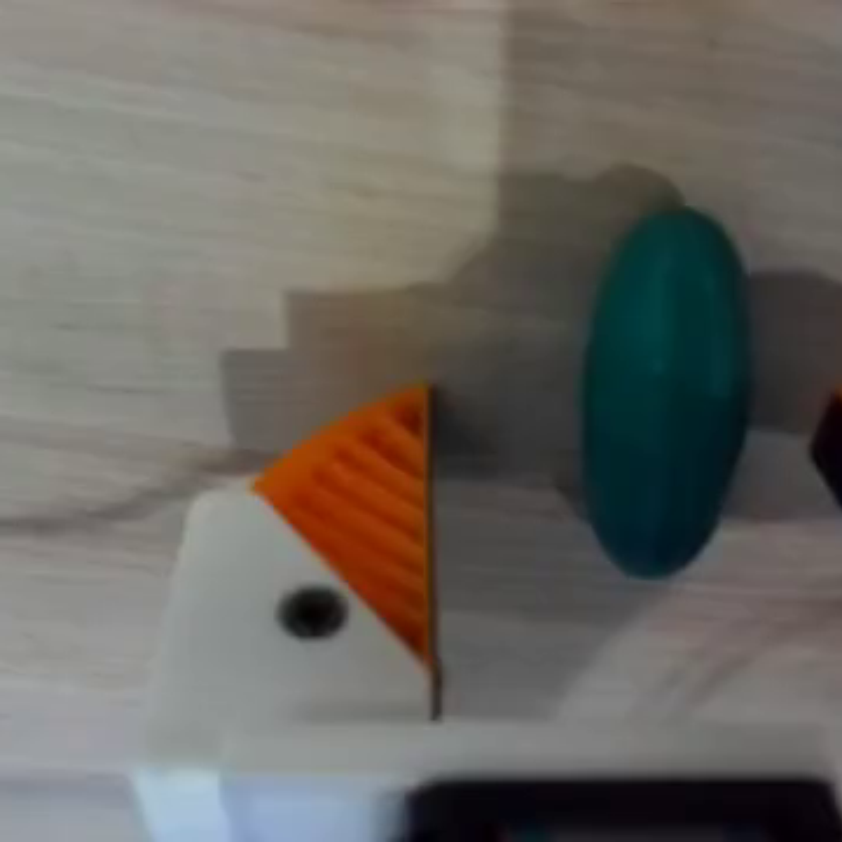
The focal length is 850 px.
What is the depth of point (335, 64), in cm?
15.7
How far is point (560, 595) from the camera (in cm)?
22.2
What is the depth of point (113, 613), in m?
0.218
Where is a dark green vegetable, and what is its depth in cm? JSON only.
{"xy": [665, 396], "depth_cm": 16.1}
